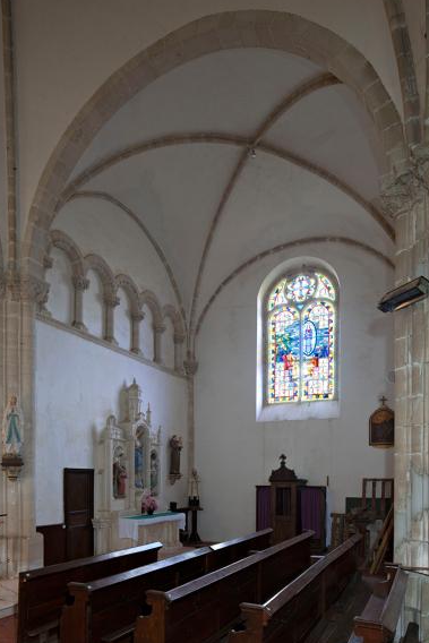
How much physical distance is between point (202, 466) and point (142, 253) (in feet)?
20.0

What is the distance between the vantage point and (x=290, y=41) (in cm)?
893

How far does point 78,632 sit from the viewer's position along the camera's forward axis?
5632 millimetres

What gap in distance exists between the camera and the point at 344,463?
16.2 m

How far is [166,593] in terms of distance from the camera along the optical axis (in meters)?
5.07

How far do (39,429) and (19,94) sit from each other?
19.3 ft

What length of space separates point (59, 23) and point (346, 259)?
9.49 m

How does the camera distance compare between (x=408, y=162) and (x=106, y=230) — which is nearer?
(x=408, y=162)

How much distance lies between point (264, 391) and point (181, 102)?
27.8 ft

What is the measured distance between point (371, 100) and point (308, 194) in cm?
820

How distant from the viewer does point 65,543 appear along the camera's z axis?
1260 cm

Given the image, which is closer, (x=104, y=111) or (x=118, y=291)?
(x=104, y=111)

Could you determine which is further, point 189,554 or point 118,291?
point 118,291

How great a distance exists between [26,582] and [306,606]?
8.62 ft

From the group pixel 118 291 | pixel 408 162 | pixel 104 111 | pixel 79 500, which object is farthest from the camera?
pixel 118 291

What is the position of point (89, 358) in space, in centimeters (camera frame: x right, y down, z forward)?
(-264, 78, 1400)

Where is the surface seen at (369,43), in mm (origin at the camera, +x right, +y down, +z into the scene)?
(1854, -3322, 7923)

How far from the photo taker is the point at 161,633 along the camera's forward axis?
5.03m

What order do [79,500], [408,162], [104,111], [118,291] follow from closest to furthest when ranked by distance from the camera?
[408,162] < [104,111] < [79,500] < [118,291]

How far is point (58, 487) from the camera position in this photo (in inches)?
495

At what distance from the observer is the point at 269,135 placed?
45.9ft

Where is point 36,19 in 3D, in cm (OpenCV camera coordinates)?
(-280, -475, 1041)

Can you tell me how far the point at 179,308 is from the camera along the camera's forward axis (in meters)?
18.4
